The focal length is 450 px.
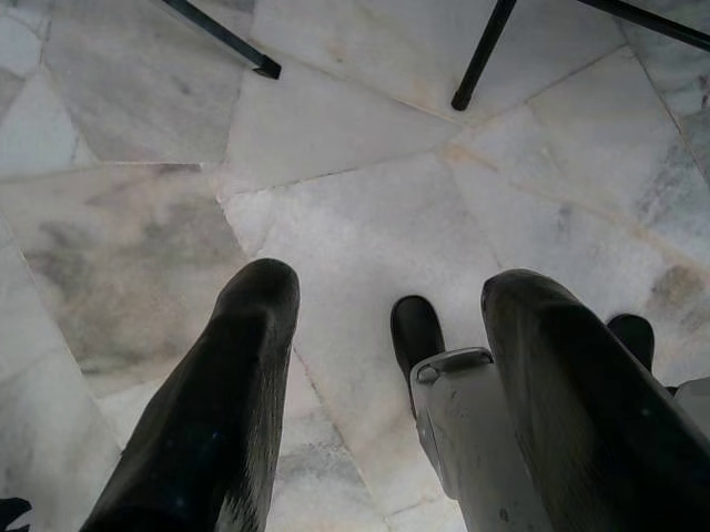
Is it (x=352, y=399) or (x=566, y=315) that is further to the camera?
(x=352, y=399)

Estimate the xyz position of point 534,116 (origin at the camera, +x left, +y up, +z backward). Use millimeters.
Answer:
(-250, 215, -643)

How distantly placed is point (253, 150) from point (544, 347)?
0.642 metres

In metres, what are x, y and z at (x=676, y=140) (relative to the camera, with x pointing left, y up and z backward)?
(-0.450, 0.180, -0.636)

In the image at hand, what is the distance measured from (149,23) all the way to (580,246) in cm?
71.4

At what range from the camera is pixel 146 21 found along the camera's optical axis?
2.195 feet

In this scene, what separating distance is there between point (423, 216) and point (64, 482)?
665mm

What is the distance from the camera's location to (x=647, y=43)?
639mm

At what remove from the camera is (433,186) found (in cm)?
64.8

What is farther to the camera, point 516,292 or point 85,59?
point 85,59

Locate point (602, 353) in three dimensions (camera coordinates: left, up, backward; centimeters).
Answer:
(-3.6, -1.3, -6.7)

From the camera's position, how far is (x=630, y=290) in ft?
2.085

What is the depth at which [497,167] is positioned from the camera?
2.115 ft

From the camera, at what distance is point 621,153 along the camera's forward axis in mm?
639

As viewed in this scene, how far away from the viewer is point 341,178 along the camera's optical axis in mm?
654

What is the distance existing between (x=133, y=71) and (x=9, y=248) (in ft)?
1.079

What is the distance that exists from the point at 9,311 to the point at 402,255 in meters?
0.599

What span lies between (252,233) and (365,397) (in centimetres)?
28.9

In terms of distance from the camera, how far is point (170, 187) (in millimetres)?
666

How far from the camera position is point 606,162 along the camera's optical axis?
2.097 ft
